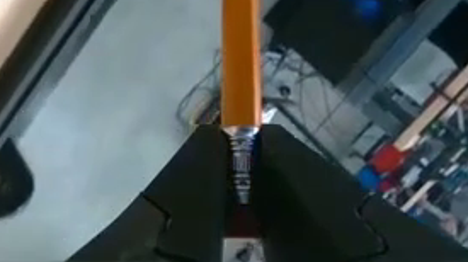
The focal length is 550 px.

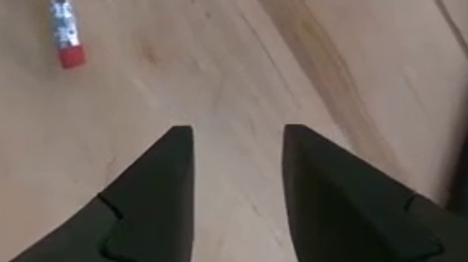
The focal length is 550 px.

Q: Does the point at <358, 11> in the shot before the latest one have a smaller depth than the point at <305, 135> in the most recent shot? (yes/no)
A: no
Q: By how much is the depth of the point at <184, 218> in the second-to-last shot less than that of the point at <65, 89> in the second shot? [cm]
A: 9 centimeters
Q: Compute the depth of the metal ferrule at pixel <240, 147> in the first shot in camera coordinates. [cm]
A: 10 centimeters
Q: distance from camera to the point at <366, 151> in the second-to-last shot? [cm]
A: 380 centimeters
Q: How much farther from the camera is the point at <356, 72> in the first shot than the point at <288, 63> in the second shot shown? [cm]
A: 235 centimeters
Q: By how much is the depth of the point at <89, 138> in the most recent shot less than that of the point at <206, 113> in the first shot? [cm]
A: 291 centimeters
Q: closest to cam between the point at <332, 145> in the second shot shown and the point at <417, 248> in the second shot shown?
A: the point at <417, 248> in the second shot shown
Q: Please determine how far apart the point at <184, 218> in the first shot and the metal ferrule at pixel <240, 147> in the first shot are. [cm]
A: 3 centimeters
